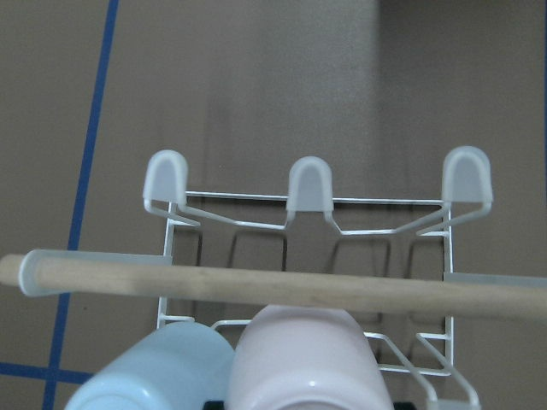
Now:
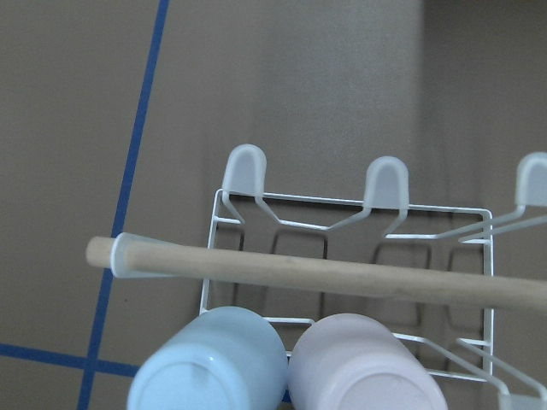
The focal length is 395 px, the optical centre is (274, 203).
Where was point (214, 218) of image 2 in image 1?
[169, 221]
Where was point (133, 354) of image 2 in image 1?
[94, 363]
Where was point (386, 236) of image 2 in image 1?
[343, 232]
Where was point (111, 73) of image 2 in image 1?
[63, 77]
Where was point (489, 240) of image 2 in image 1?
[448, 232]
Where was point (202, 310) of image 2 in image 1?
[161, 316]
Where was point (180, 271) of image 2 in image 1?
[93, 287]
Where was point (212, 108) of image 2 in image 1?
[166, 107]
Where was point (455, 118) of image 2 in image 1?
[413, 108]
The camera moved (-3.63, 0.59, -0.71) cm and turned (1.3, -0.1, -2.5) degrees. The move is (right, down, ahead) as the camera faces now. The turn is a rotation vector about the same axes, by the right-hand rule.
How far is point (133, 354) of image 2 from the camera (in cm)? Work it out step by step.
Same point in image 1: (94, 363)
Lens distortion: small
With the camera's turn undone = (94, 363) rotated by (-1.3, 0.1, 2.5) degrees = (86, 365)
Disparity in x = 86 - 133 = -47 px
Pixels from centre = 86 - 274 = -188 px
Depth = (focal length · move right - pixels from centre · move ahead) / disparity = (395 · (-3.63) - (-188) · (-0.71)) / (-47) = (-1433.85 - 133.48) / (-47) = -1567.33 / (-47) = 33.3 cm
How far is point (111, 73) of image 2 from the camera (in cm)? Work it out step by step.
Same point in image 1: (63, 77)
Lens distortion: small
With the camera's turn undone = (63, 77) rotated by (-1.3, 0.1, 2.5) degrees = (71, 78)
Disparity in x = 71 - 111 = -40 px
Pixels from centre = 71 - 274 = -203 px
Depth = (focal length · move right - pixels from centre · move ahead) / disparity = (395 · (-3.63) - (-203) · (-0.71)) / (-40) = (-1433.85 - 144.13) / (-40) = -1577.98 / (-40) = 39.4 cm
